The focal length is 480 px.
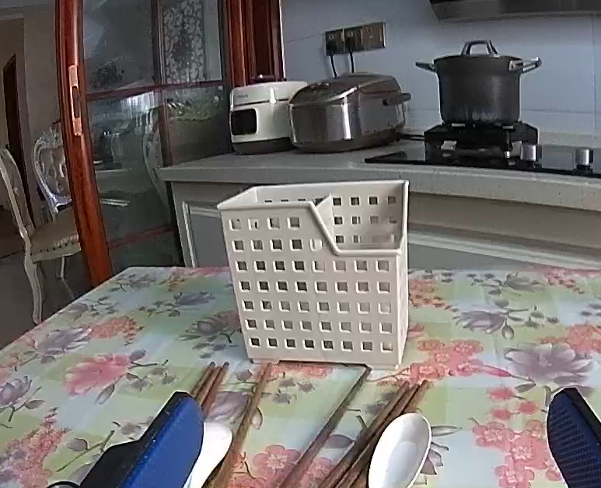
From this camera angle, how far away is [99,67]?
4.731 feet

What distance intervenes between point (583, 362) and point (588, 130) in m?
0.993

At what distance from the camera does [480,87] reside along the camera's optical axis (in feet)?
3.088

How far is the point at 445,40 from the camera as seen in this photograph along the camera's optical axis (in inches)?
52.03

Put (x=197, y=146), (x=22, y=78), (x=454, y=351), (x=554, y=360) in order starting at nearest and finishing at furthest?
(x=554, y=360)
(x=454, y=351)
(x=197, y=146)
(x=22, y=78)

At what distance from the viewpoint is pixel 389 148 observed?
1249 mm

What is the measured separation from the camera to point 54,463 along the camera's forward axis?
30.9 centimetres

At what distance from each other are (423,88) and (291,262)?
1215 mm

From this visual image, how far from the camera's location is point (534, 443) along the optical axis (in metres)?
0.275

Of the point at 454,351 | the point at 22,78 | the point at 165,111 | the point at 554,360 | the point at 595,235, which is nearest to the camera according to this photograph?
the point at 554,360

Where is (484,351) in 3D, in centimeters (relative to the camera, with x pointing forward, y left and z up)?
(40.1, -16.4, -9.6)

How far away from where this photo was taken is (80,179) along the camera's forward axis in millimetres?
1410

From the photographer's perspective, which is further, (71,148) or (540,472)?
(71,148)

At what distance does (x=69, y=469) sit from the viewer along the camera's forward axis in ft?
0.993

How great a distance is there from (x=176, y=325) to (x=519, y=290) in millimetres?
401

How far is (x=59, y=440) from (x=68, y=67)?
4.343ft

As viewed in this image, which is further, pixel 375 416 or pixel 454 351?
pixel 454 351

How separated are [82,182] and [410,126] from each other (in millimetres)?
1066

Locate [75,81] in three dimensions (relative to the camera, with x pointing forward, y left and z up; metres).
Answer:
(1.336, 0.723, 0.511)

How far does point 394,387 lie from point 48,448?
0.293 metres

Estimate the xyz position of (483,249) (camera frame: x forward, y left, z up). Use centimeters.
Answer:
(81.1, -32.3, -0.7)

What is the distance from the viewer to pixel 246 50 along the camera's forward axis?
1794 mm

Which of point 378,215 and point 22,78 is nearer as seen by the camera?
point 378,215
